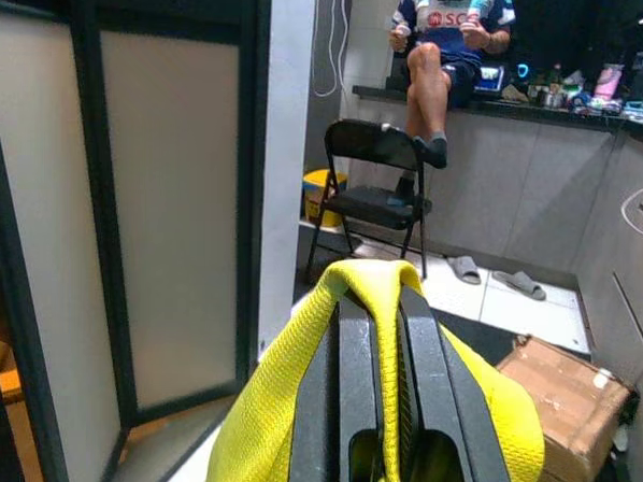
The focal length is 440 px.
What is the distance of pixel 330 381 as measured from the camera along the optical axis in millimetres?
76

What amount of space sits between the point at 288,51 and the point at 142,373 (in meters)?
0.853

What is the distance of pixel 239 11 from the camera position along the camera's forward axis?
0.886 meters

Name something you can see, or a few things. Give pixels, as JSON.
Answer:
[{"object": "person", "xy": [446, 59]}, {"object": "black folding metal chair", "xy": [375, 192]}]

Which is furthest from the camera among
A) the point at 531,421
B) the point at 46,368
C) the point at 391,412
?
the point at 46,368

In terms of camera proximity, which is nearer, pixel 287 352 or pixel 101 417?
pixel 287 352

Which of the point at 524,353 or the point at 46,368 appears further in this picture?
the point at 524,353

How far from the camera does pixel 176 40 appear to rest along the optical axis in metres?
0.839

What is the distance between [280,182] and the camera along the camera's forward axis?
1.142 metres

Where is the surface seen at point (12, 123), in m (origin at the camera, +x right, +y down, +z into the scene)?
(-0.424, -0.161, 0.599)

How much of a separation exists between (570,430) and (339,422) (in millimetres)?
1141

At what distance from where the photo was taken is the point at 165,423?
45.88 inches

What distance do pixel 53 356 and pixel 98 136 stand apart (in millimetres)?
396

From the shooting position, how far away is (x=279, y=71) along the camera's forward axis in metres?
1.011

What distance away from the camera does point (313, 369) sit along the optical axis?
0.078 metres

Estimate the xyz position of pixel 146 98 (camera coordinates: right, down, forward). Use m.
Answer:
(-0.338, -0.276, 0.843)

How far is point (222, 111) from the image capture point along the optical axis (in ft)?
3.071

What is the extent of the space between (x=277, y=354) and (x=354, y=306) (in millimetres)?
31
